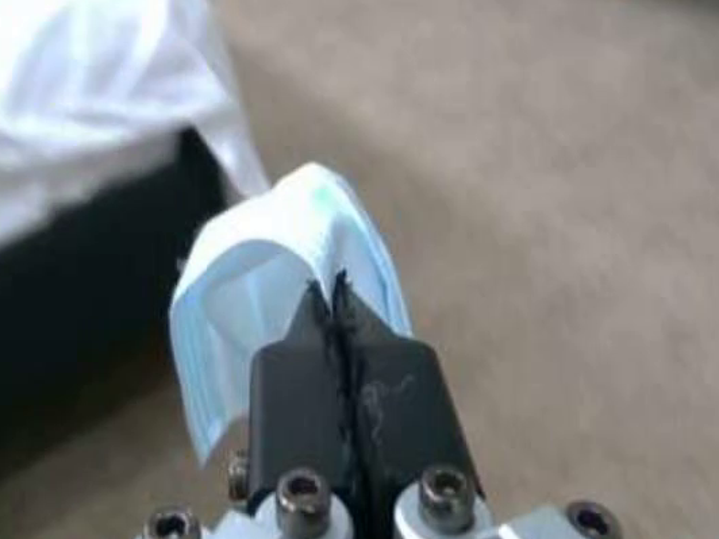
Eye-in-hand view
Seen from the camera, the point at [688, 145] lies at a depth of 54.4 in.
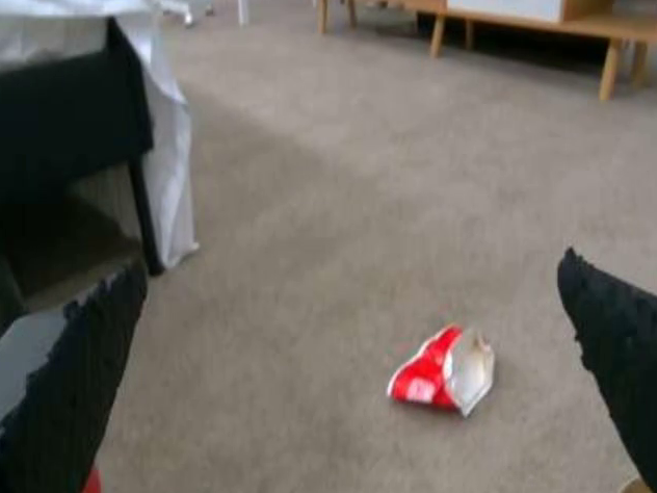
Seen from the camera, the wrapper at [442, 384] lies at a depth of 26.4 in.
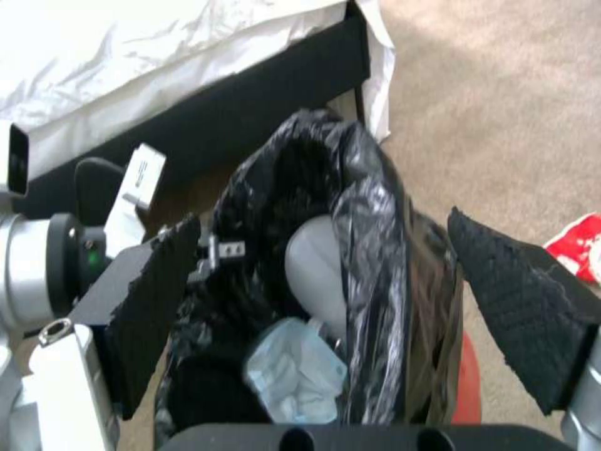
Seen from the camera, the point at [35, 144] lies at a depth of 28.3 in.
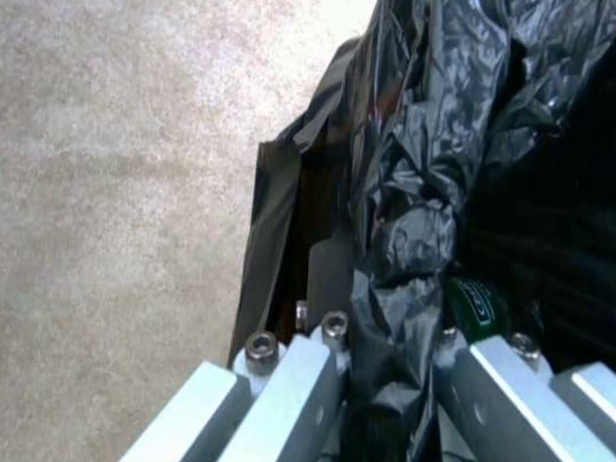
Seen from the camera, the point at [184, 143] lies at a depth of 21.8 in.
